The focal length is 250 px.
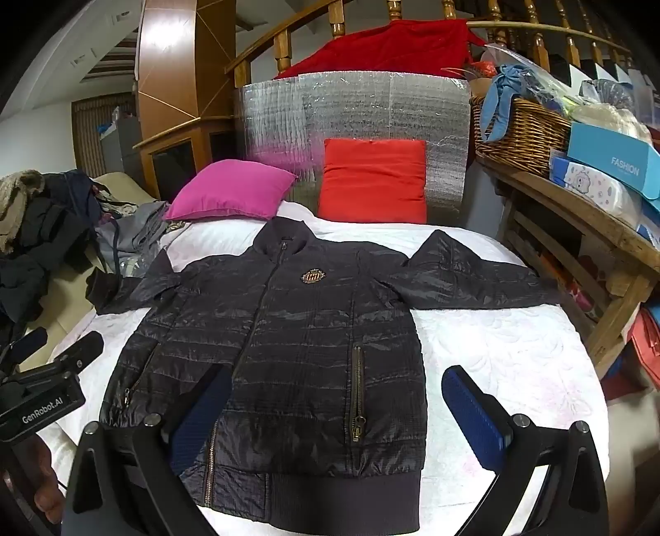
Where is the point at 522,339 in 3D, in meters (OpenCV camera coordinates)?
(0.337, 0.085, 0.359)

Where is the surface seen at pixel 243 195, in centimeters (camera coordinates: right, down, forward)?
(-26.6, -28.0, 66.7)

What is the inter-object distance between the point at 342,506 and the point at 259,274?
18.27 inches

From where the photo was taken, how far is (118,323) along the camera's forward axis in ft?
1.47

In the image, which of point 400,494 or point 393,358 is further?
point 393,358

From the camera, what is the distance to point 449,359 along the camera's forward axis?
0.35m

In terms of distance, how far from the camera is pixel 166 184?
35.79 inches

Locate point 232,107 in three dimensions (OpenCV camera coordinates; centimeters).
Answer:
(-47.4, -85.1, 87.2)

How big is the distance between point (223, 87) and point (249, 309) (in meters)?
1.09

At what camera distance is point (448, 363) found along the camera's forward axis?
345 millimetres

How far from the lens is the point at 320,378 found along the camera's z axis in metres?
0.31

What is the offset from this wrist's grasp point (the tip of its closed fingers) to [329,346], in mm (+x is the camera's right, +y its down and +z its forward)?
(-9, 43, 230)

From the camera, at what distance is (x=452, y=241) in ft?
1.56

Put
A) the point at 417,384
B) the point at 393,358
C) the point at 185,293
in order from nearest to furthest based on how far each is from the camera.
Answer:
the point at 417,384 < the point at 393,358 < the point at 185,293

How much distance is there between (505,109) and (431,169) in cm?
46.4

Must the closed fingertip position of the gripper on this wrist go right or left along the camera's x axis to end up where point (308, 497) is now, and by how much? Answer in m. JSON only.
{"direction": "left", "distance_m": 0.028}

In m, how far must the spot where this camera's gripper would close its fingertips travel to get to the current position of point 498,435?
0.09

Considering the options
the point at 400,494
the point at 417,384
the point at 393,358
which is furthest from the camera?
the point at 393,358

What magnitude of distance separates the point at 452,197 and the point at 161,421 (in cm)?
113.0

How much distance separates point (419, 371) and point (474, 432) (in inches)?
9.58

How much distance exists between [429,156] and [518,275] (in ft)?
2.15

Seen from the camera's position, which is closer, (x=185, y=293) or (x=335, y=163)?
(x=185, y=293)

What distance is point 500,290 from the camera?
16.74 inches

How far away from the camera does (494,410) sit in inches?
2.67

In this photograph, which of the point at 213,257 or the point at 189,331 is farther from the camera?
the point at 213,257

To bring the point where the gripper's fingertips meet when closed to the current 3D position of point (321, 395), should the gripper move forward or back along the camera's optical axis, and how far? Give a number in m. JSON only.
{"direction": "forward", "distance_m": 0.158}

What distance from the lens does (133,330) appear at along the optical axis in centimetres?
42.5
